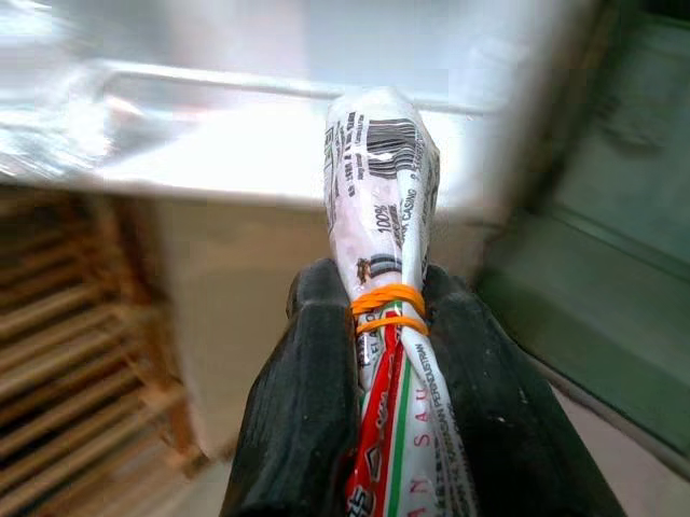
the surface at (386,407) camera depth:
6 centimeters
closer one (the surface at (419,264), the surface at (610,360)):
the surface at (419,264)
the surface at (260,377) depth estimate:
6 centimeters
closer one (the surface at (347,137), the surface at (674,427)):
the surface at (347,137)
